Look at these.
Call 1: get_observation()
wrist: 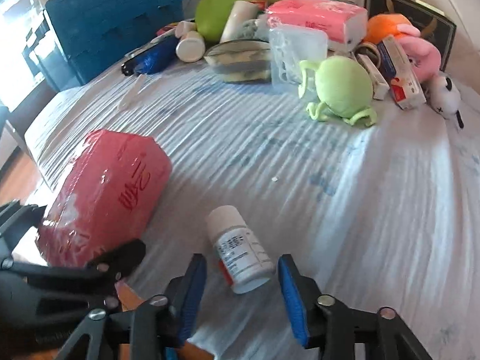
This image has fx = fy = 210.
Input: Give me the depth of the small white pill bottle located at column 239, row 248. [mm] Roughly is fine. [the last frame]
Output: About 108mm.
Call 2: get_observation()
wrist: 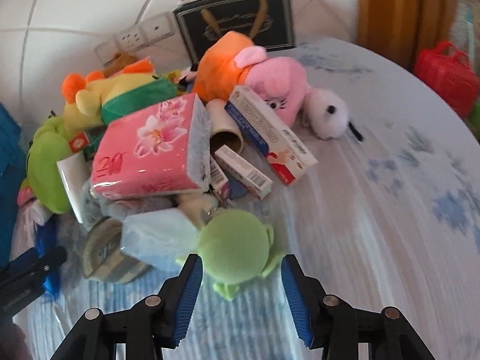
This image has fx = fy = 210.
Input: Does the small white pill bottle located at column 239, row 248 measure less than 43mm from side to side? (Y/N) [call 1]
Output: Y
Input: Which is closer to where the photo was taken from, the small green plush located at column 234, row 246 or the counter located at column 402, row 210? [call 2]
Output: It's the small green plush.
